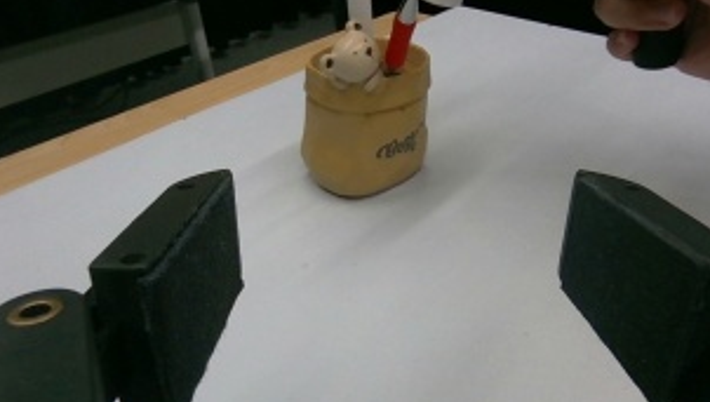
[request] I'm trying to figure out if the point at (452, 31) or the point at (273, 320) is closer to the camera. Which?
Options: the point at (273, 320) | the point at (452, 31)
[reply] the point at (273, 320)
[request] If I drew a straight line from the red pen at pixel (403, 34) to the point at (233, 370), how long would it be?
Options: 0.18 metres | 0.39 metres | 0.27 metres | 0.57 metres
[reply] 0.18 metres
[request] Is distance camera to the point at (156, 271) smaller than 0.14 metres?
Options: No | Yes
[reply] Yes
[request] Depth ordering question: the red pen at pixel (403, 34) in front of the point at (283, 29) relative to the camera?
Options: No | Yes
[reply] Yes
[request] Estimate the camera's range to the point at (243, 240).
Options: 0.63 metres | 0.30 metres
[reply] 0.30 metres
[request] Estimate the distance that separates the point at (389, 255) and the point at (273, 320).
Options: 0.14 metres | 0.26 metres | 0.07 metres
[reply] 0.07 metres
[request] Tell me whether the point at (389, 255) is closer to the camera than the point at (233, 370).
Options: Yes | No
[reply] No
